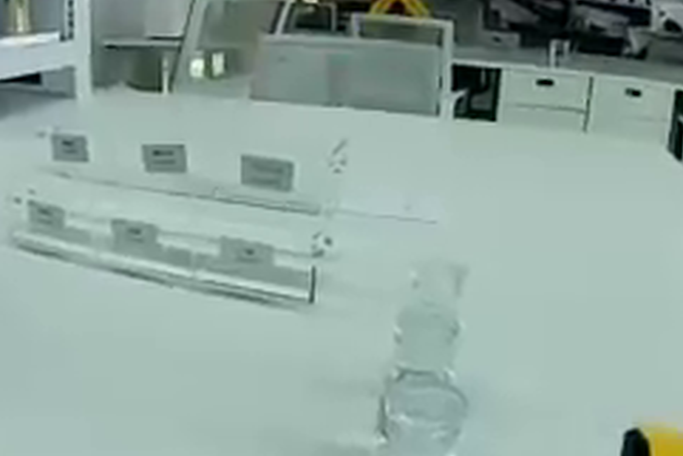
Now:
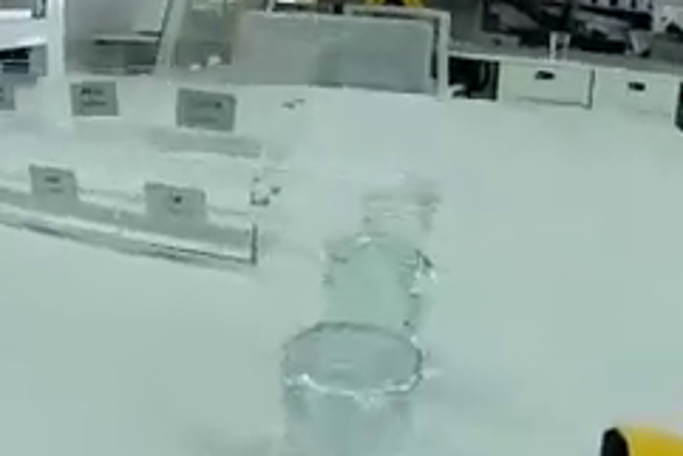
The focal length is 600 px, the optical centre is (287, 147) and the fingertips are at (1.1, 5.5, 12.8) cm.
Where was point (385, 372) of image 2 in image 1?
[448, 414]
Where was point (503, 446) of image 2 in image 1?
[516, 447]
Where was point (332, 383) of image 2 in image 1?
[416, 418]
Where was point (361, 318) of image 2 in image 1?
[421, 366]
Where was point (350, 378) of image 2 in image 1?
[426, 415]
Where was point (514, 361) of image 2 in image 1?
[524, 383]
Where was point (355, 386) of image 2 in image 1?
[429, 420]
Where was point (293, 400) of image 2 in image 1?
[392, 428]
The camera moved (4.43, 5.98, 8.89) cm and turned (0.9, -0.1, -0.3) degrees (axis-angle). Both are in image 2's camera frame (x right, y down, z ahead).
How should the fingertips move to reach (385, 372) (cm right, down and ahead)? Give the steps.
Same point in image 1: (448, 414)
Lens distortion: too large to triangulate
Depth ~ 14.9 cm
Right of the camera ~ 2.6 cm
Down from the camera ~ 6.0 cm
Offset = (right, down, depth) - fingertips = (2.6, 6.0, 14.9) - (1.1, 5.5, 12.8) = (1.5, 0.5, 2.1) cm
Between the fingers? no
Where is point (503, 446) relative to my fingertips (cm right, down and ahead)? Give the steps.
Same point in image 1: (516, 447)
Lens distortion: too large to triangulate
Depth ~ 22.8 cm
Right of the camera ~ 9.5 cm
Down from the camera ~ 13.2 cm
Offset = (right, down, depth) - fingertips = (9.5, 13.2, 22.8) - (1.1, 5.5, 12.8) = (8.4, 7.7, 10.0) cm
Between the fingers? no
